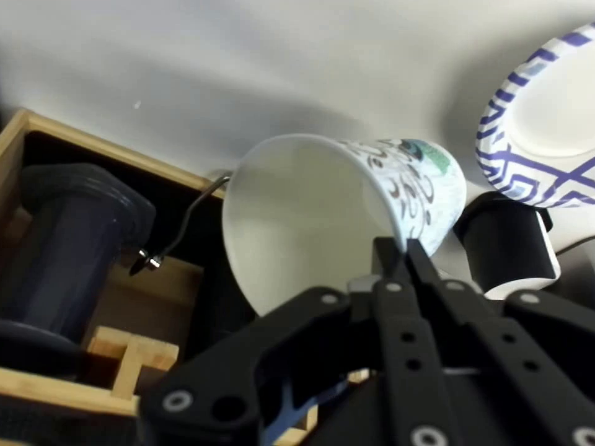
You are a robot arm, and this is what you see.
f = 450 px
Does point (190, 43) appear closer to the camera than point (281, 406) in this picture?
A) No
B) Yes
A)
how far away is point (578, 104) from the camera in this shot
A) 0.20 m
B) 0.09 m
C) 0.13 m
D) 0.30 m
D)
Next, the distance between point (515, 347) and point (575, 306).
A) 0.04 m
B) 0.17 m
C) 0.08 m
A)
